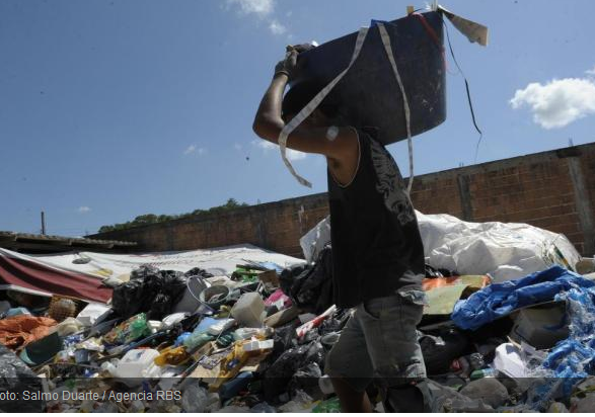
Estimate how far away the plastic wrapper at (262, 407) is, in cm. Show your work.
Opposite edges: (250, 408), (275, 408)
True size: about 15.6 cm
Size in pixels = 275 - 250 = 25 px
Focal length: about 490 px
Depth = focal length * true size / size in pixels = 490 * 15.6 / 25 = 305.8 cm
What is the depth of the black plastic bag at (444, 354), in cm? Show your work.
Opposite edges: (419, 344), (471, 344)
True size: about 31.7 cm
Size in pixels = 471 - 419 = 52 px
Depth = focal length * true size / size in pixels = 490 * 31.7 / 52 = 298.7 cm
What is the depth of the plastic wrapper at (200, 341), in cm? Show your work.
Opposite edges: (188, 351), (212, 335)
True size: about 24.4 cm
Size in pixels = sqrt((212 - 188)^2 + (351 - 335)^2) = 29 px
Depth = focal length * true size / size in pixels = 490 * 24.4 / 29 = 412.3 cm
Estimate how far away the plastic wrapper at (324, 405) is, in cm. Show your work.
Opposite edges: (311, 411), (340, 411)
True size: about 16.3 cm
Size in pixels = 340 - 311 = 29 px
Depth = focal length * true size / size in pixels = 490 * 16.3 / 29 = 275.4 cm
